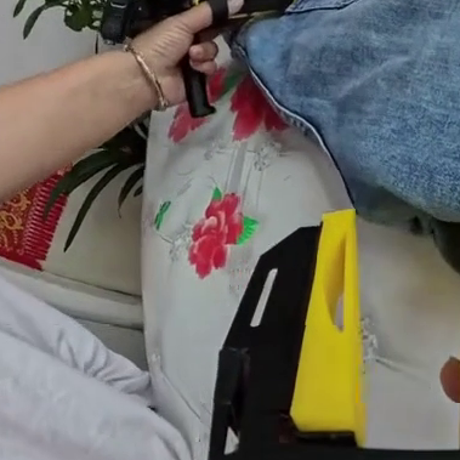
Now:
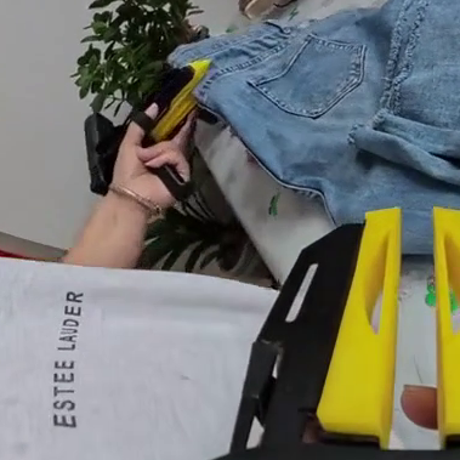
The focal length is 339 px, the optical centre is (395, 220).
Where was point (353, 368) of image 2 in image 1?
moved
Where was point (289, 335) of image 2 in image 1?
on the gripper
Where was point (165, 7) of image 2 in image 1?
out of view
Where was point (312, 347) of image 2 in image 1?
on the gripper
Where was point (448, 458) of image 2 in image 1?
on the gripper
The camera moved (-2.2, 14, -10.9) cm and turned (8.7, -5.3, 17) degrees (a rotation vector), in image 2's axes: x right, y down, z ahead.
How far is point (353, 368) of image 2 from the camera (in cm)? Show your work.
Same point in image 1: it moved, so can't triangulate
Estimated depth ≈ 6.9 cm
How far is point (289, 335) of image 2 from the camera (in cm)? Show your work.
Same point in image 1: it moves with the camera, so can't triangulate
Estimated depth ≈ 7.5 cm
